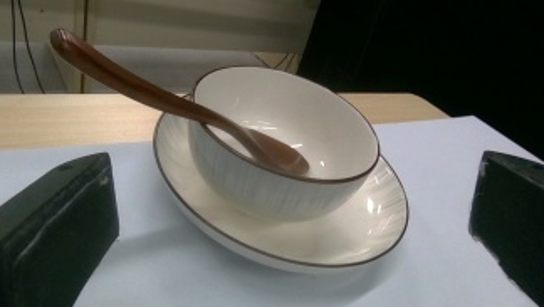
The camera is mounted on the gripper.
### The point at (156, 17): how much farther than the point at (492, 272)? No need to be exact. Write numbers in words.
One hundred seven centimetres

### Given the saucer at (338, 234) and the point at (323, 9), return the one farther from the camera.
The point at (323, 9)

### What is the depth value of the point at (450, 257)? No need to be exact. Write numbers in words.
Twenty-eight centimetres

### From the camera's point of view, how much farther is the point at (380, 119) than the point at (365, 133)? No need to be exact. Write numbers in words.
Twenty-five centimetres

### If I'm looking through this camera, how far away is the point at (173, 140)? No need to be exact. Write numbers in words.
Twenty-four centimetres

